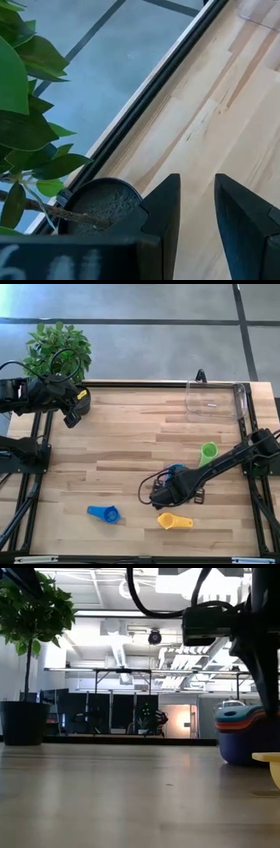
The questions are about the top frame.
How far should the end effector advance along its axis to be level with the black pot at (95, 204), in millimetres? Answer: 205 millimetres
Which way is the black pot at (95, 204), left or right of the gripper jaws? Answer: left
